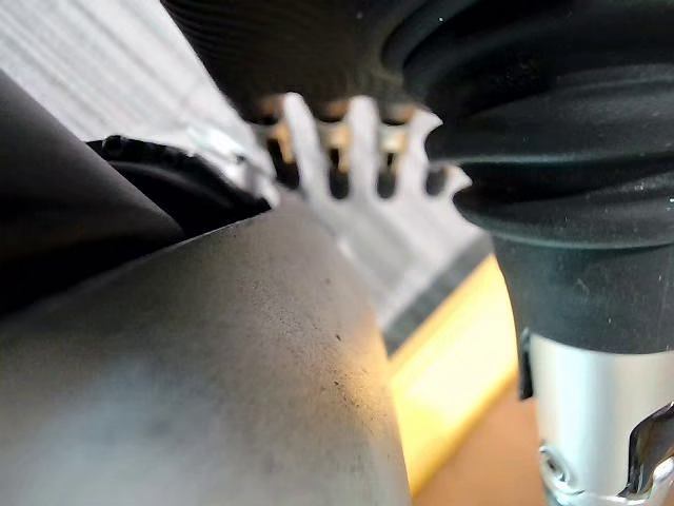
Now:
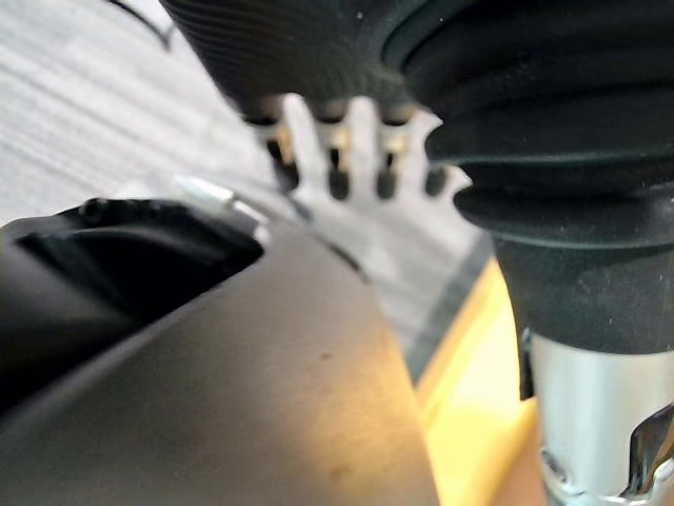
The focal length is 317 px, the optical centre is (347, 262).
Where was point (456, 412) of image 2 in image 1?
[402, 409]
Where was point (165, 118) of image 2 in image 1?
[188, 60]
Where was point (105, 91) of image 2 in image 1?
[132, 15]
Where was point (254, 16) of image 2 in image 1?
on the gripper
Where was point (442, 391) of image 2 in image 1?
[394, 388]
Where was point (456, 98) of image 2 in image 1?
on the gripper
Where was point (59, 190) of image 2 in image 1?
[59, 104]
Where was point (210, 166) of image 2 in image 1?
[222, 121]
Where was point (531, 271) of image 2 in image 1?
on the gripper
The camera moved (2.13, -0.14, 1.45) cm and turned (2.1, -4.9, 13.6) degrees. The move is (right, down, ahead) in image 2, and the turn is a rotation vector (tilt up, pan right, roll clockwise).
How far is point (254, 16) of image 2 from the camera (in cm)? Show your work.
In image 1: it moves with the camera, so can't triangulate
Estimated depth ≈ 6.3 cm
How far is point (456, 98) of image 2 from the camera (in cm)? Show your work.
In image 1: it moves with the camera, so can't triangulate
Estimated depth ≈ 5.5 cm
